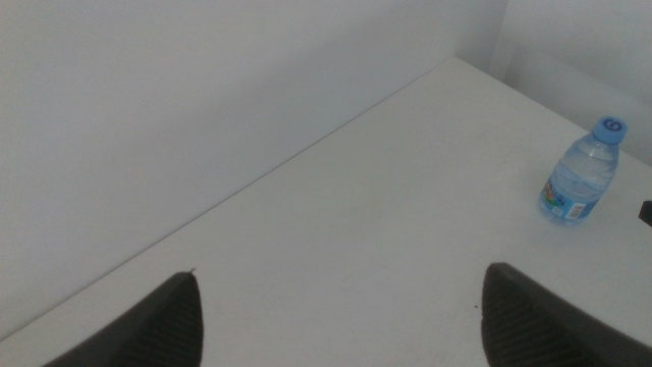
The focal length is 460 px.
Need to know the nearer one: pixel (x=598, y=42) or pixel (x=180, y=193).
pixel (x=180, y=193)
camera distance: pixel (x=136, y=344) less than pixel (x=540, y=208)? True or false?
true
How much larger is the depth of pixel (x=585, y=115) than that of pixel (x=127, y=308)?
284 millimeters
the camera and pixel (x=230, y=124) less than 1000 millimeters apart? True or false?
true
